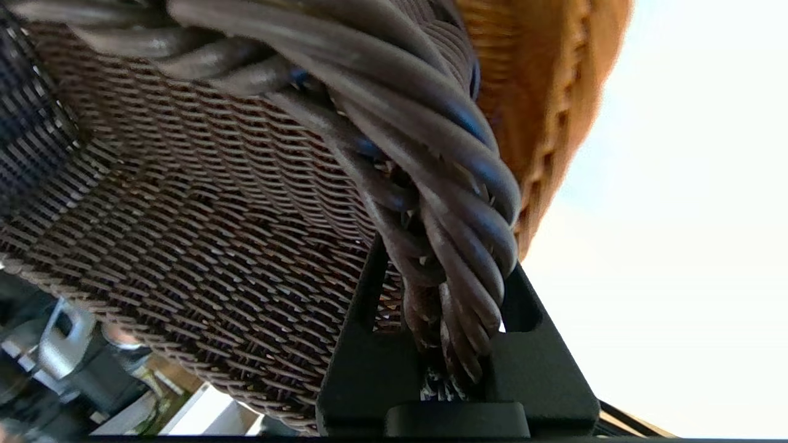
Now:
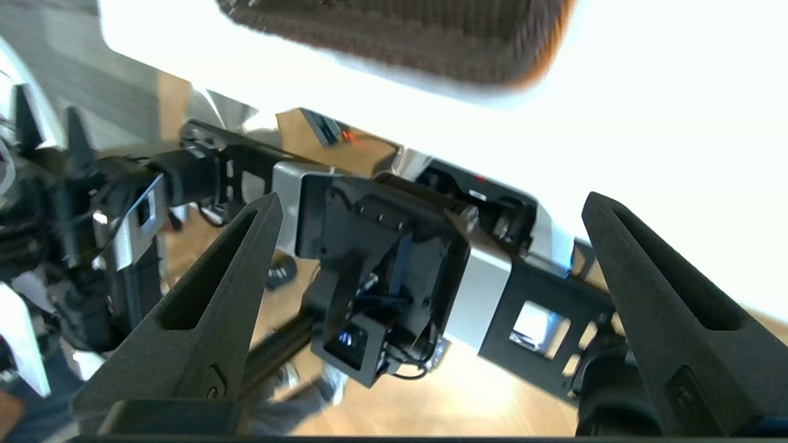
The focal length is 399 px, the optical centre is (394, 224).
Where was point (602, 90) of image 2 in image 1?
[608, 208]
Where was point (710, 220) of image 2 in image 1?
[728, 354]
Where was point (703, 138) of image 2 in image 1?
[736, 278]
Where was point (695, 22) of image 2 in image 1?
[753, 145]
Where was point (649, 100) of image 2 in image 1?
[670, 228]
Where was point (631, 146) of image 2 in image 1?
[641, 272]
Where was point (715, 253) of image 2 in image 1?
[729, 383]
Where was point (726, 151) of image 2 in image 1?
[765, 296]
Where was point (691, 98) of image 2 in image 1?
[728, 234]
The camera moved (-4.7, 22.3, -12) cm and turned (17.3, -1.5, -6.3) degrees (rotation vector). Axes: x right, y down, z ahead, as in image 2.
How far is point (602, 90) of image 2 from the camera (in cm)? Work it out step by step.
In image 1: (608, 208)
Lens distortion: small
With the camera's turn undone = (608, 208) rotated by (-17.3, 1.5, 6.3) degrees = (625, 358)
Shift in y = 358 - 90 = 268 px
Pixels from centre = 358 - 224 = 134 px
Depth = (focal length * move down - pixels from centre * move ahead) / shift = (399 * 22.3 - 134 * (-12)) / 268 = (8897.7 - (-1608)) / 268 = 10505.7 / 268 = 39.2 cm
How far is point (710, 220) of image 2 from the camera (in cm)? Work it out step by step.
In image 1: (728, 354)
Lens distortion: small
With the camera's turn undone = (728, 354) rotated by (-17.3, 1.5, 6.3) degrees = (784, 561)
Shift in y = 561 - 220 = 341 px
Pixels from centre = 561 - 224 = 337 px
Depth = (focal length * move down - pixels from centre * move ahead) / shift = (399 * 22.3 - 337 * (-12)) / 341 = (8897.7 - (-4044)) / 341 = 12941.7 / 341 = 38.0 cm
